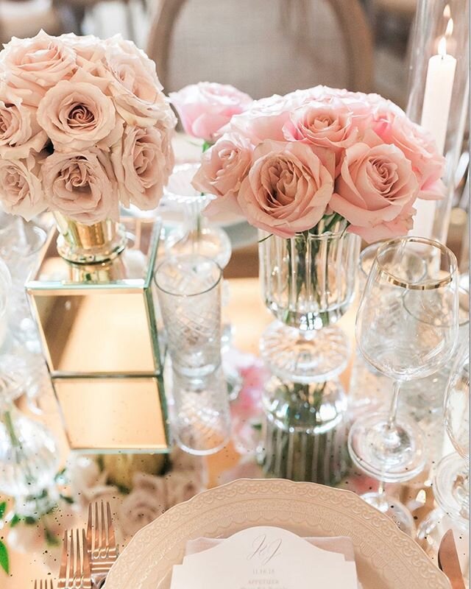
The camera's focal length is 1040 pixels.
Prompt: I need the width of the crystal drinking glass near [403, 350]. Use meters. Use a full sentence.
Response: To fit around the crystal drinking glass near [403, 350], the fingers should spread 0.085 meters.

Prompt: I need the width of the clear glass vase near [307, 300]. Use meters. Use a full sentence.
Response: To fit around the clear glass vase near [307, 300], the fingers should spread 0.085 meters.

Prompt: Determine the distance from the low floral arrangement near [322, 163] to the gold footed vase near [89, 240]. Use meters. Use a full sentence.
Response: The segment joining the low floral arrangement near [322, 163] and the gold footed vase near [89, 240] has a length of 0.255 meters.

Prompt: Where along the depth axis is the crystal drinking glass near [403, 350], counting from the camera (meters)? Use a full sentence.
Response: The z-distance from the camera to the crystal drinking glass near [403, 350] is 0.944 meters.

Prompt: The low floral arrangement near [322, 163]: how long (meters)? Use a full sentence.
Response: Along its longest axis, the low floral arrangement near [322, 163] measures 0.205 meters.

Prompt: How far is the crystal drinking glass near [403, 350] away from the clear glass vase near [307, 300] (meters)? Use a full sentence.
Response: The crystal drinking glass near [403, 350] and the clear glass vase near [307, 300] are 0.121 meters apart.

